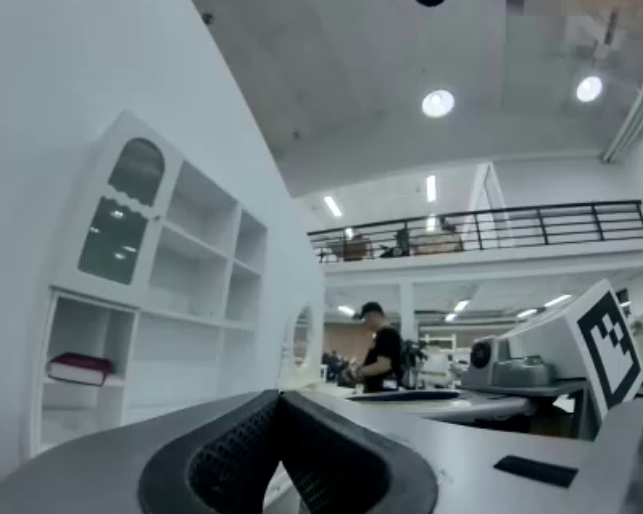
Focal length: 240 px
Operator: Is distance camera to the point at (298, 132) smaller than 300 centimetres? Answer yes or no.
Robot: no
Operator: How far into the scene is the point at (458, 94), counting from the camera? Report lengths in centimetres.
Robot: 389.3 centimetres
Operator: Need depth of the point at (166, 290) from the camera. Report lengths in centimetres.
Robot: 98.4 centimetres
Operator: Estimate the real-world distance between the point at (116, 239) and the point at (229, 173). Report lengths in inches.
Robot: 40.8 inches
